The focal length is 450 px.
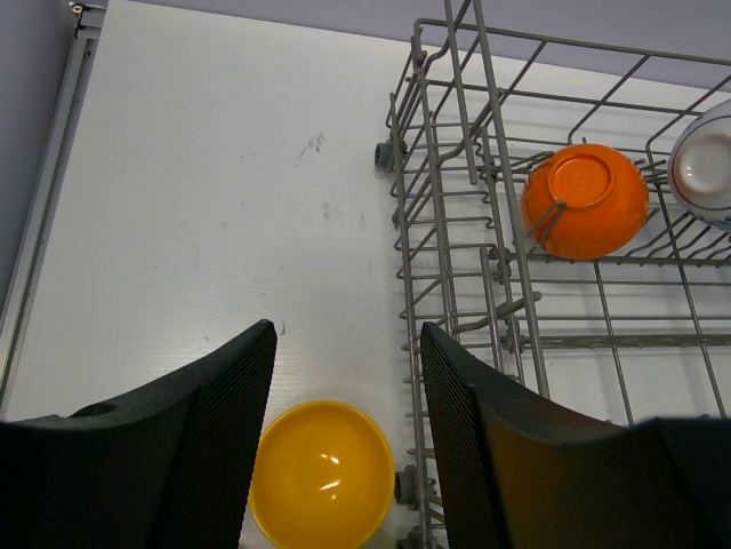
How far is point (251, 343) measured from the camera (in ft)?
0.40

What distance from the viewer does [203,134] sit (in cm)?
48.1

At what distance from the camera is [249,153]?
0.48 m

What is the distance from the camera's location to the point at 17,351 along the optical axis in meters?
0.38

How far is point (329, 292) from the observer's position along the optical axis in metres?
0.45

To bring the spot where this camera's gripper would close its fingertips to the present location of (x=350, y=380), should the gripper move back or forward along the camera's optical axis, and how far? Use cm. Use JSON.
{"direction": "forward", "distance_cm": 27.1}

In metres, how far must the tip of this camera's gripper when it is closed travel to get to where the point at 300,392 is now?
0.28

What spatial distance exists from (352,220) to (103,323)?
0.844 ft

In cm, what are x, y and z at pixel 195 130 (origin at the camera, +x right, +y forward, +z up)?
(-18.2, 48.1, 15.8)

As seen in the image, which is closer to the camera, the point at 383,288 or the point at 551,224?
the point at 551,224

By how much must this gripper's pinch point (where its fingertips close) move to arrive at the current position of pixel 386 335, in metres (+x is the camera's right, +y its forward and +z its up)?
(0.028, 0.293, -0.040)

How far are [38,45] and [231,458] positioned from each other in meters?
0.55

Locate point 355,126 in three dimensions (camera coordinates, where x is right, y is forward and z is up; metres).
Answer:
(-0.009, 0.521, 0.176)

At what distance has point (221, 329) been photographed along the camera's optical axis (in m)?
0.41

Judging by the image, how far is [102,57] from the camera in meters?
0.49

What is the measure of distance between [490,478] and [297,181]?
0.44m

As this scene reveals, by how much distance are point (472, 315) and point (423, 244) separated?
0.09m

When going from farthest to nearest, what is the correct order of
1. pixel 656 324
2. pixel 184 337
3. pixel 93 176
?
pixel 656 324 > pixel 93 176 > pixel 184 337

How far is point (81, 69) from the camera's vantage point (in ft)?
1.63

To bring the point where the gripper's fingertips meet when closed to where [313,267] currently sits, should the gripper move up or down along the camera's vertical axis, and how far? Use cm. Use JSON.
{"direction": "up", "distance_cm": 2.8}

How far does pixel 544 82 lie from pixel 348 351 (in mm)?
456

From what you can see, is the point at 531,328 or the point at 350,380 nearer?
the point at 531,328

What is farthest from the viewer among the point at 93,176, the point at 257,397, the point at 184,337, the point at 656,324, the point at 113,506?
the point at 656,324

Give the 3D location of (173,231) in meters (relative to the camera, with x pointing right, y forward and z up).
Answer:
(-0.188, 0.439, 0.045)

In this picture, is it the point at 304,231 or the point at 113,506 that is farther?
the point at 304,231

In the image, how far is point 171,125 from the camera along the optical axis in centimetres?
47.8

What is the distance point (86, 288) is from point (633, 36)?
27.66 inches
